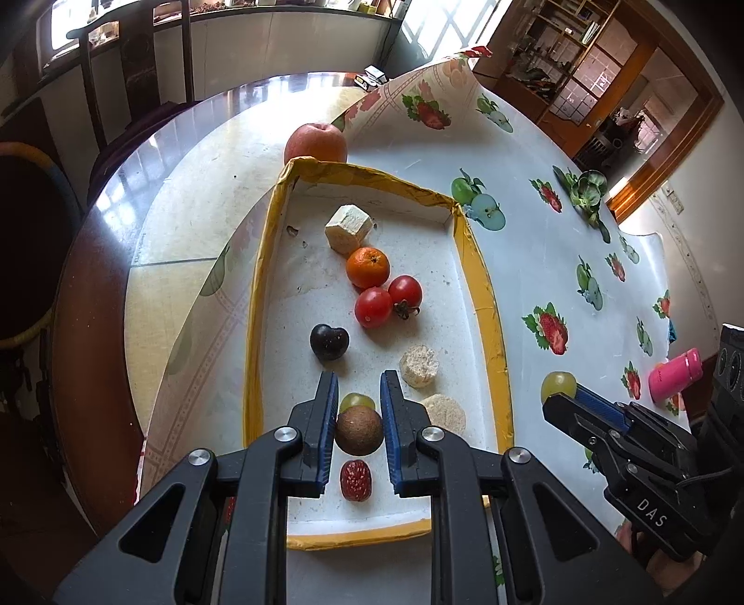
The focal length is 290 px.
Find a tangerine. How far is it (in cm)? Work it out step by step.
Position in the image: (367, 266)
Endpoints: (347, 273), (389, 261)
Span in the image = sqrt((389 - 347)^2 + (273 - 261)^2) = 44 px
True span: about 3.5 cm
Depth = focal length * true span / span in the image = 290 * 3.5 / 44 = 23.1 cm
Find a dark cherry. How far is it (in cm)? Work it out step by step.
Position in the image: (328, 342)
Endpoints: (312, 350), (347, 331)
Span in the image = sqrt((347 - 312)^2 + (350 - 331)^2) = 40 px
True span: about 2.7 cm
Depth = focal length * true span / span in the image = 290 * 2.7 / 40 = 19.6 cm
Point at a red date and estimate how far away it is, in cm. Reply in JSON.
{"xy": [355, 480], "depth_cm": 15.7}
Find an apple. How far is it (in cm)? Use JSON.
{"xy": [316, 141], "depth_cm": 24.0}
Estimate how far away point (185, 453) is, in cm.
13.8
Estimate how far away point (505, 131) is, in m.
0.413
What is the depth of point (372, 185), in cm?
26.4
